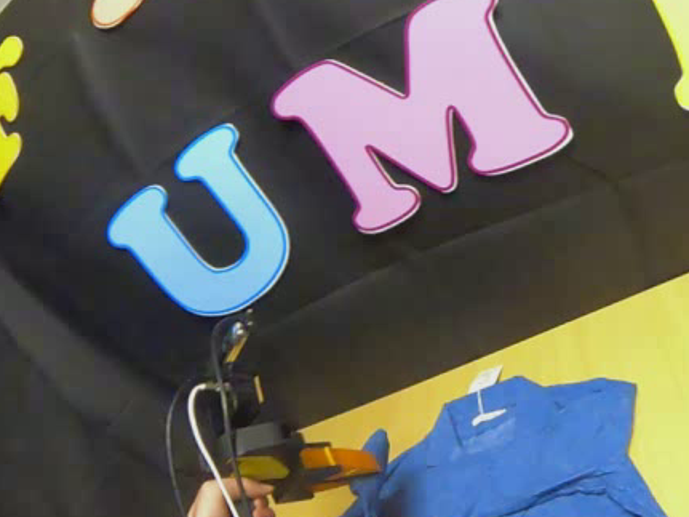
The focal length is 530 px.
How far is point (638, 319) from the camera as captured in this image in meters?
0.688

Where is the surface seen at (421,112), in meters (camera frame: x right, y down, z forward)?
(0.093, -0.232, 0.697)

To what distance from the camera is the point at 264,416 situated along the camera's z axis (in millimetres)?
1087

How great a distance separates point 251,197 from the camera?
81.3 centimetres

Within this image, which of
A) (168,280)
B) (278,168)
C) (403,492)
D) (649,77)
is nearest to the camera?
(649,77)

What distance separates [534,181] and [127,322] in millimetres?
823

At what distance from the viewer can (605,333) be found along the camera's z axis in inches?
28.03

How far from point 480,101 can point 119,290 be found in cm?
75.2

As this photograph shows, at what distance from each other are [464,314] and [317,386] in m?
0.355

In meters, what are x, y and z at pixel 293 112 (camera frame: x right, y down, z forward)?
(-0.091, -0.240, 0.737)

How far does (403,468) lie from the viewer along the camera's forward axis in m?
0.733

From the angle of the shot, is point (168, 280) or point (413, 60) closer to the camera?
point (413, 60)

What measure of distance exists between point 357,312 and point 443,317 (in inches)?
5.94

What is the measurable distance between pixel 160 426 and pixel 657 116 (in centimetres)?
116.9

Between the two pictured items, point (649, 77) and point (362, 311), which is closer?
point (649, 77)

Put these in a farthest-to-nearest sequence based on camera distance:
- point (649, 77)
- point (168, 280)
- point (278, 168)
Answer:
point (168, 280), point (278, 168), point (649, 77)

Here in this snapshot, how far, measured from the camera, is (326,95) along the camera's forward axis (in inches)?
28.10

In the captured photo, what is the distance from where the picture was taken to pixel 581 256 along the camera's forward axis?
0.746 meters

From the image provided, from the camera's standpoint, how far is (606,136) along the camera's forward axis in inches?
25.34

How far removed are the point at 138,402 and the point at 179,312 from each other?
294 millimetres

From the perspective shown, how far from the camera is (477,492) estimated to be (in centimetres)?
57.9

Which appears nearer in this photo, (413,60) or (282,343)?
(413,60)

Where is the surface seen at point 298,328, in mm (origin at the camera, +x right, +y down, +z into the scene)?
(-88, 139, 933)
